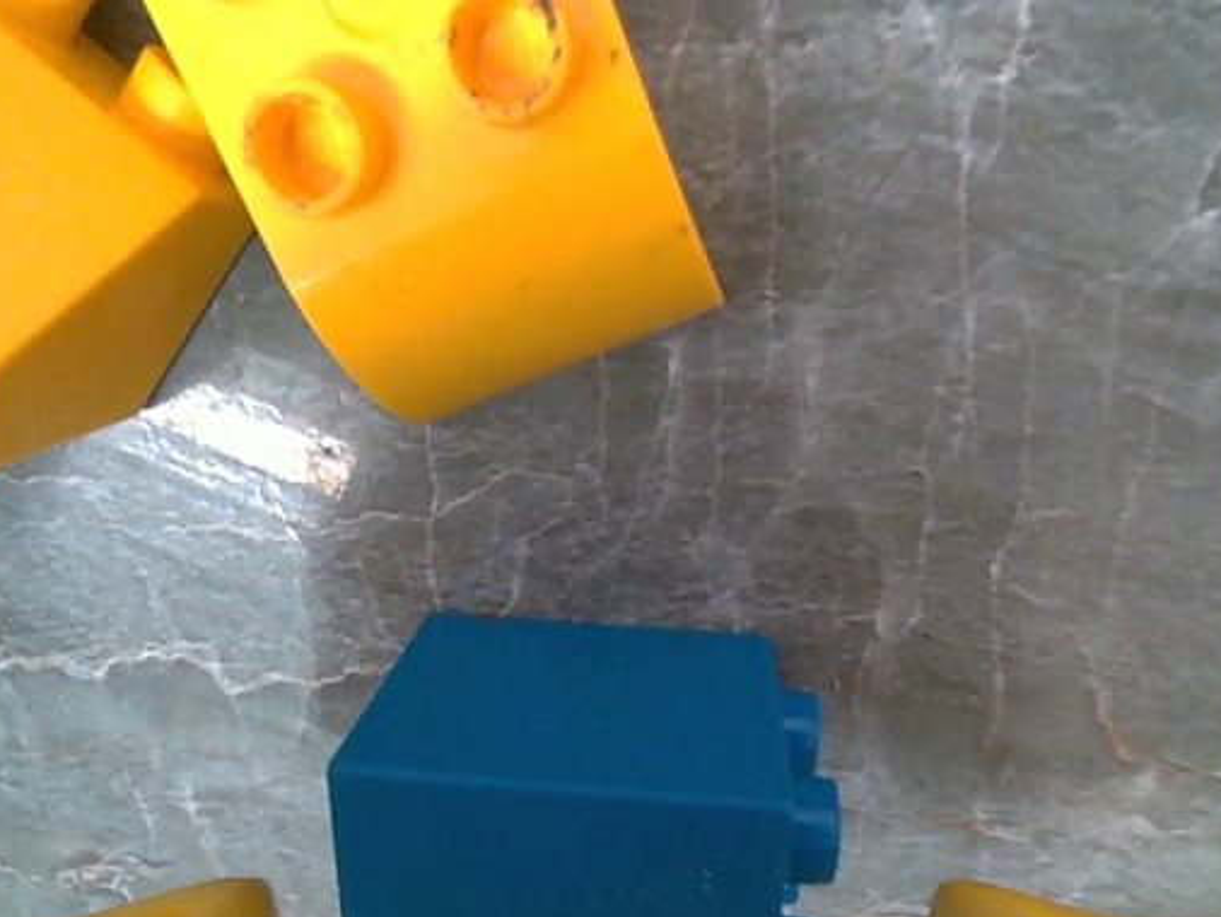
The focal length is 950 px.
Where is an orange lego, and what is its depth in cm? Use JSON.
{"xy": [454, 174], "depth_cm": 6.9}
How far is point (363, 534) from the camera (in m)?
0.103
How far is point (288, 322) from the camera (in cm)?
9.5
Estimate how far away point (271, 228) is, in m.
0.072
